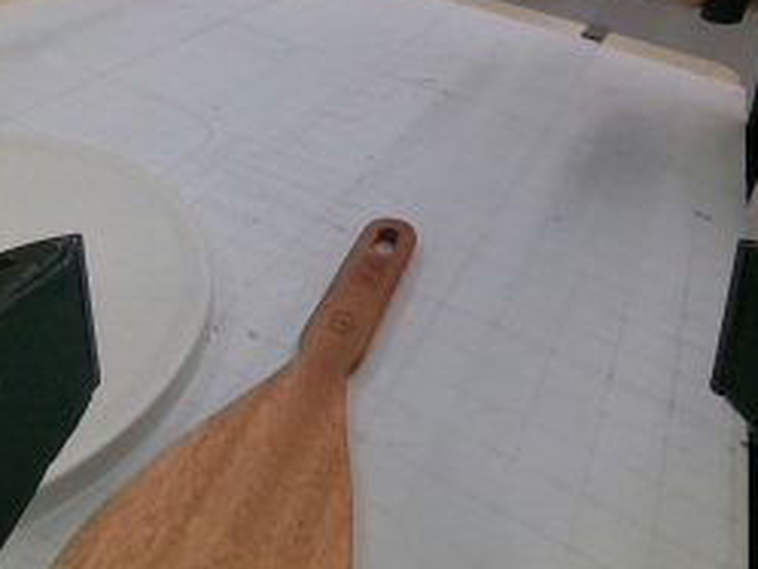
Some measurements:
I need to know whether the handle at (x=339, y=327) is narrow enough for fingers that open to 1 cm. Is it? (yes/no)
no

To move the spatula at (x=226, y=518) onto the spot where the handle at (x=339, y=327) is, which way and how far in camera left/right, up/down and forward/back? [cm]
right by 3.2 cm, then up by 4.6 cm, then forward by 6.2 cm

